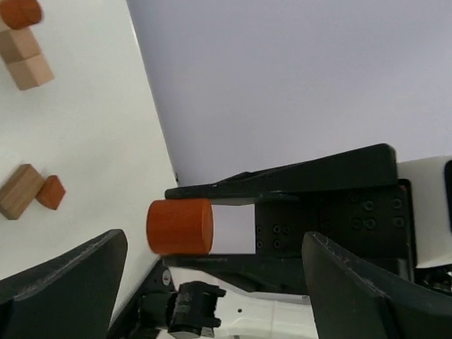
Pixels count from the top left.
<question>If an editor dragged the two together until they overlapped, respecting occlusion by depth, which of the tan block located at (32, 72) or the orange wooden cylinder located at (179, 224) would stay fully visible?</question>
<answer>The orange wooden cylinder</answer>
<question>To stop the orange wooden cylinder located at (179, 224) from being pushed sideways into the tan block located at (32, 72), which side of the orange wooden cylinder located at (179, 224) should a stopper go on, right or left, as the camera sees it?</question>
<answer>Left</answer>
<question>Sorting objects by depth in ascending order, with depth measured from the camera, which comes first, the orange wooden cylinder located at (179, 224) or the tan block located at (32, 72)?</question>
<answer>The orange wooden cylinder</answer>
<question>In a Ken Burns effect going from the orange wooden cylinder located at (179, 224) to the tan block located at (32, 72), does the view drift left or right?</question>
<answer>Left</answer>
